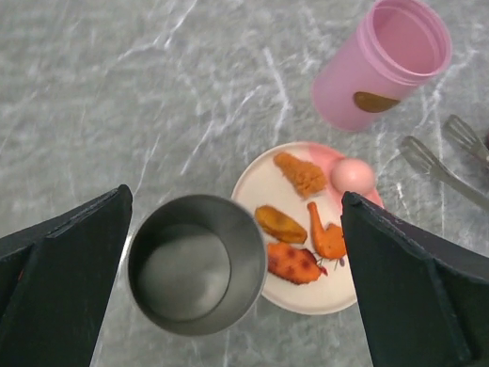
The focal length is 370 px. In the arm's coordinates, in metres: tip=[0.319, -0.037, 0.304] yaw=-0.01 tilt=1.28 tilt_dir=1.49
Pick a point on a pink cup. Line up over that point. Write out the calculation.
Pink cup: pixel (398, 48)
Going straight down, the gripper lands at: (182, 266)
Error right in the image ~ 0.247 m
Error up in the image ~ 0.271 m
Image right, in the arm's axes = (cos(yaw), sin(yaw)) = (cos(-0.01), sin(-0.01)) = (1.000, -0.010)
Image up, in the arm's axes = (-sin(yaw), cos(yaw)) = (0.010, 1.000)
Move = error right * image right + error up * image up = 0.247 * (1.000, -0.010) + 0.271 * (0.010, 1.000) = (0.250, 0.269) m
Target = tip + move = (0.319, -0.037) + (0.250, 0.269) = (0.569, 0.232) m
Length of the move = sqrt(0.250**2 + 0.269**2) = 0.367 m
Lined up before moving (within 0.02 m)? 0.367 >= 0.02, so no
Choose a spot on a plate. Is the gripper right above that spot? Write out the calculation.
Plate: pixel (262, 184)
Going straight down, the gripper lands at: (182, 266)
Error right in the image ~ 0.090 m
Error up in the image ~ 0.101 m
Image right, in the arm's axes = (cos(yaw), sin(yaw)) = (cos(-0.01), sin(-0.01)) = (1.000, -0.010)
Image up, in the arm's axes = (-sin(yaw), cos(yaw)) = (0.010, 1.000)
Move = error right * image right + error up * image up = 0.090 * (1.000, -0.010) + 0.101 * (0.010, 1.000) = (0.091, 0.100) m
Target = tip + move = (0.319, -0.037) + (0.091, 0.100) = (0.410, 0.063) m
Length of the move = sqrt(0.091**2 + 0.100**2) = 0.135 m
Lined up (within 0.02 m)? 0.135 >= 0.02, so no
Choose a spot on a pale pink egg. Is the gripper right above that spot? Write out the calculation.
Pale pink egg: pixel (352, 175)
Going straight down, the gripper lands at: (182, 266)
Error right in the image ~ 0.193 m
Error up in the image ~ 0.110 m
Image right, in the arm's axes = (cos(yaw), sin(yaw)) = (cos(-0.01), sin(-0.01)) = (1.000, -0.010)
Image up, in the arm's axes = (-sin(yaw), cos(yaw)) = (0.010, 1.000)
Move = error right * image right + error up * image up = 0.193 * (1.000, -0.010) + 0.110 * (0.010, 1.000) = (0.194, 0.108) m
Target = tip + move = (0.319, -0.037) + (0.194, 0.108) = (0.513, 0.071) m
Length of the move = sqrt(0.194**2 + 0.108**2) = 0.222 m
Lined up (within 0.02 m)? 0.222 >= 0.02, so no
